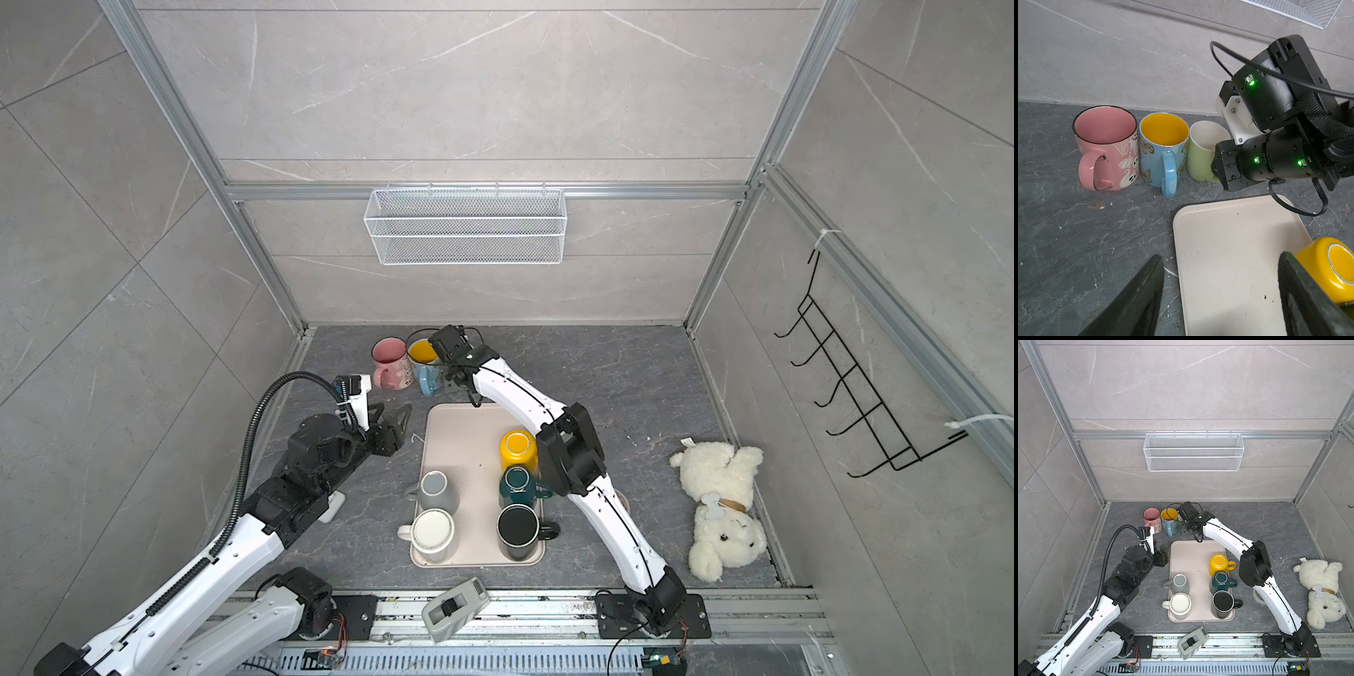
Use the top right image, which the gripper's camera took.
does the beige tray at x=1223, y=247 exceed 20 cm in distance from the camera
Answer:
yes
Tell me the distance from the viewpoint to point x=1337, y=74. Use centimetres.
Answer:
approximately 55.8 cm
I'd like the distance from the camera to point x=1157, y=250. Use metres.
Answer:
approximately 0.325 m
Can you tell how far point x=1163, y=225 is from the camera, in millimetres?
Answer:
approximately 352 mm
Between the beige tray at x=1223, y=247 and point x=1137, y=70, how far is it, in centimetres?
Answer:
approximately 44.1 cm
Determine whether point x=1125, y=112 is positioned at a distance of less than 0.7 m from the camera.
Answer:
yes
